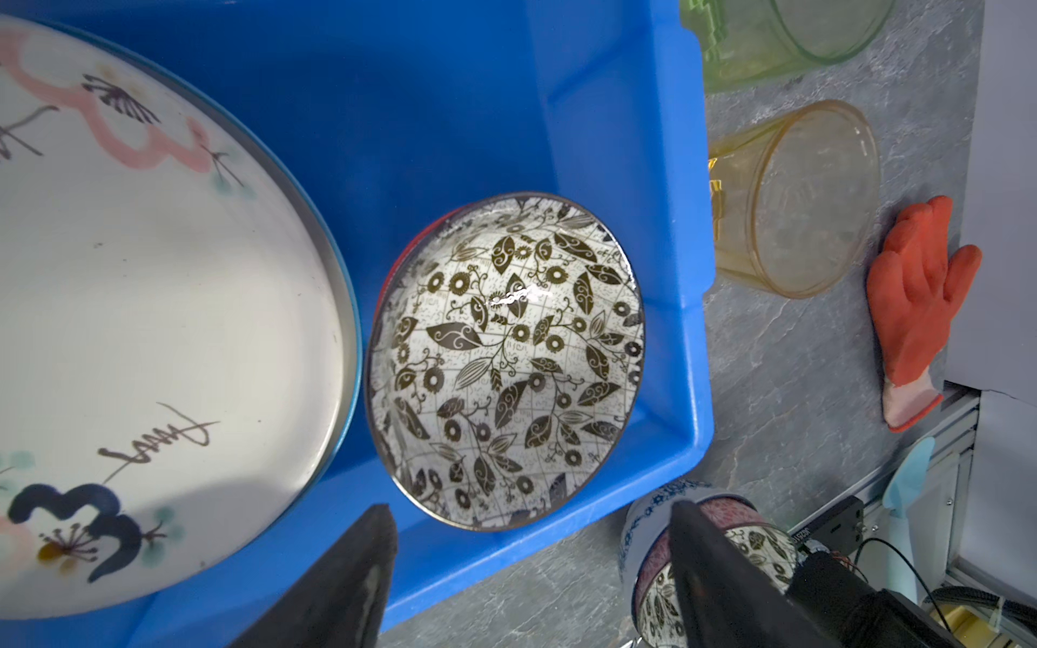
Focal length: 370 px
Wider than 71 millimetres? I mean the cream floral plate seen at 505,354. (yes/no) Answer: Yes.
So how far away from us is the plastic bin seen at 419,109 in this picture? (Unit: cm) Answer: 18.5
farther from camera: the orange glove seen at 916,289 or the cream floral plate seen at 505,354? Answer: orange glove
